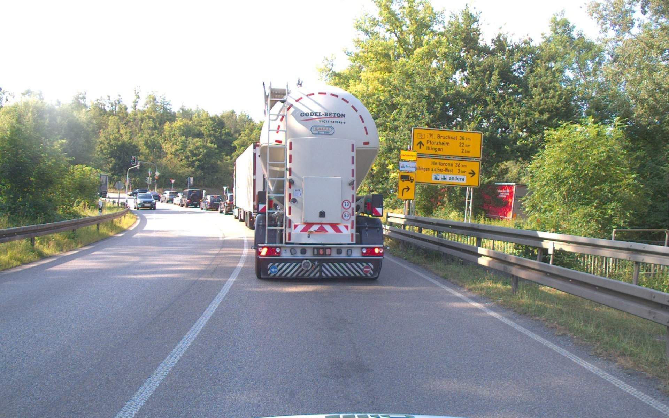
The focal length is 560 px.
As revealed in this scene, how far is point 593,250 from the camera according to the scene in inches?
412

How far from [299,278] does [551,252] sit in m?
5.08

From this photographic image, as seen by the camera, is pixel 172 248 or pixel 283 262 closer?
pixel 283 262

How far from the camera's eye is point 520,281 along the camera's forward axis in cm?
1100

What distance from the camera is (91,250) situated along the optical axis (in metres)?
16.9

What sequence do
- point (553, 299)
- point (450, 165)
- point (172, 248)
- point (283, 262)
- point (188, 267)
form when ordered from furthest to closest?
point (450, 165) → point (172, 248) → point (188, 267) → point (283, 262) → point (553, 299)

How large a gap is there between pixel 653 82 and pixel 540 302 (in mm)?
28025

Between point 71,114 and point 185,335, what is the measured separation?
50199 millimetres

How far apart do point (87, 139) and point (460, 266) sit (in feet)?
154

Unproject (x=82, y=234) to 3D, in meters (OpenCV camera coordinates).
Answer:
(-9.20, 0.99, 20.08)

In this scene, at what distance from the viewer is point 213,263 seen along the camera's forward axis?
13.4 meters

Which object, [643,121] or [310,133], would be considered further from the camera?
[643,121]

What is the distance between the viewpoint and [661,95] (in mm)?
32388

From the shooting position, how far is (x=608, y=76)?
136 feet

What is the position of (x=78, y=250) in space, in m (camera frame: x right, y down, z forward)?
(-7.77, 1.27, 16.70)

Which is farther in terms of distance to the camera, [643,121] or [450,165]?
[643,121]

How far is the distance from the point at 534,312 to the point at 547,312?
0.61ft

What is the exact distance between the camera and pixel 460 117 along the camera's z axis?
27389mm

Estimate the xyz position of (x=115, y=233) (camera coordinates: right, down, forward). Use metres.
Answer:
(-9.62, 1.14, 24.13)

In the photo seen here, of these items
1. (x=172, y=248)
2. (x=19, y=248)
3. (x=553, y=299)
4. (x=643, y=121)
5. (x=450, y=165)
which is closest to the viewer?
(x=553, y=299)

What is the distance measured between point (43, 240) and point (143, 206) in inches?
1607

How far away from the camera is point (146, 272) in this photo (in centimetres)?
1190

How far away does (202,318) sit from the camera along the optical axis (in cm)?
724
